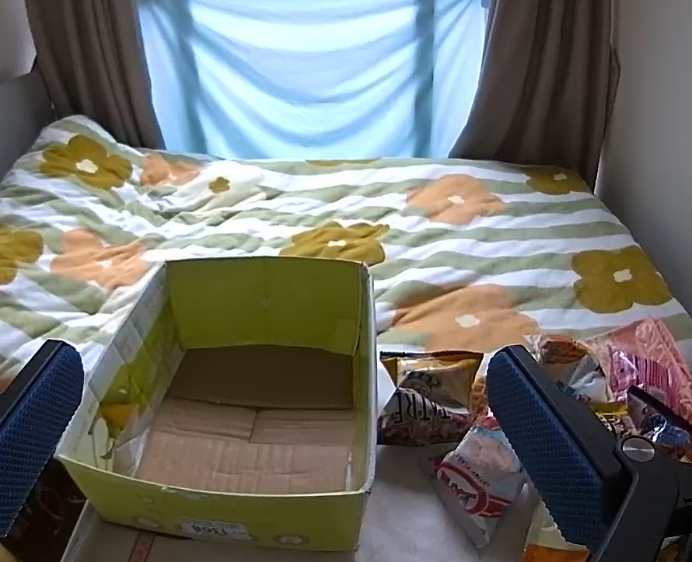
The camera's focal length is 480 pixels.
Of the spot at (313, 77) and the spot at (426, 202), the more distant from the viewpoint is the spot at (313, 77).
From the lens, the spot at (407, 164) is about 1.5 m away.
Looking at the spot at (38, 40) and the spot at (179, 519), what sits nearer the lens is the spot at (179, 519).
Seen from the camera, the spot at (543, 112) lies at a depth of 1.5 m.
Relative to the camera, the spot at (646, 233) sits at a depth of 1.3 m.
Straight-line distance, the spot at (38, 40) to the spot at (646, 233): 2.2 m.
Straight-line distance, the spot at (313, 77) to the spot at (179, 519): 1.6 m.
